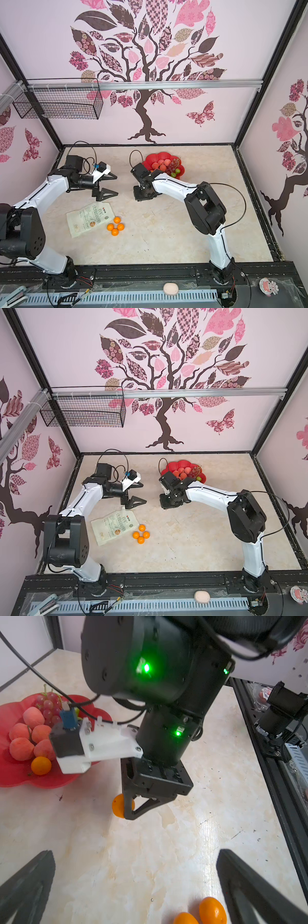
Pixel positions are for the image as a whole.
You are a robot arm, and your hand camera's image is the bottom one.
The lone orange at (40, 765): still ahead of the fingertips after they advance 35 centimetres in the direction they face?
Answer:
no
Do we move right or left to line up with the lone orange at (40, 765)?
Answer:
left
